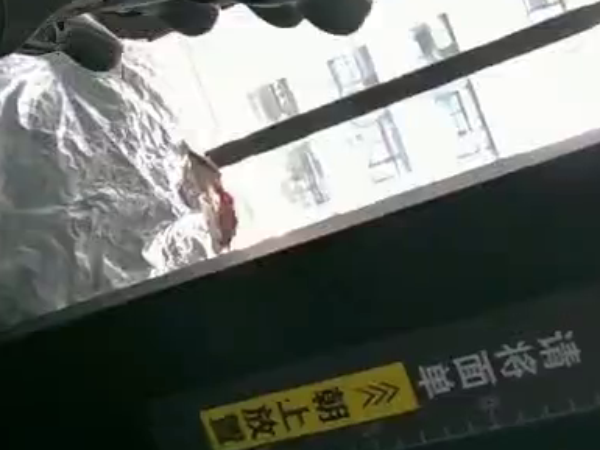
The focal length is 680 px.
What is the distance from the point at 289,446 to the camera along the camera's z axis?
0.995 feet

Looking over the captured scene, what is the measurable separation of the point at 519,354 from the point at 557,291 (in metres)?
0.028

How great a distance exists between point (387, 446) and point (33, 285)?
0.217m

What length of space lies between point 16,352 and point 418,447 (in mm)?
187

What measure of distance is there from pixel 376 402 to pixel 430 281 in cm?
5.7

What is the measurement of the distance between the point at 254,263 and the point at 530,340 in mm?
111

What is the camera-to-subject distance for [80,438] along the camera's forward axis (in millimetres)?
317

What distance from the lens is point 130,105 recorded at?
528 mm

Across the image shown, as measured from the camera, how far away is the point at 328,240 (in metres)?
0.284

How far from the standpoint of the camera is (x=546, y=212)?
27.1 centimetres

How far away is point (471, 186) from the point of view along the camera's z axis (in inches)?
10.72

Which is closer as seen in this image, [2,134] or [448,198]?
[448,198]

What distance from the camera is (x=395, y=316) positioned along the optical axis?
28.6 centimetres

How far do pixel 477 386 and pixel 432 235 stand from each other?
64 millimetres

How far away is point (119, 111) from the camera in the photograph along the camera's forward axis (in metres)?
0.510

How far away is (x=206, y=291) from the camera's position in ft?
0.970

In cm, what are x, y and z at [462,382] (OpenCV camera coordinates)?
(6.3, 6.2, 28.8)

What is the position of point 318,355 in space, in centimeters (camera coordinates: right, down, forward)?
(0.7, 5.5, 29.4)

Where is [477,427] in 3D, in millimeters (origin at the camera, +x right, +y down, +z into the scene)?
(70, 81, 291)
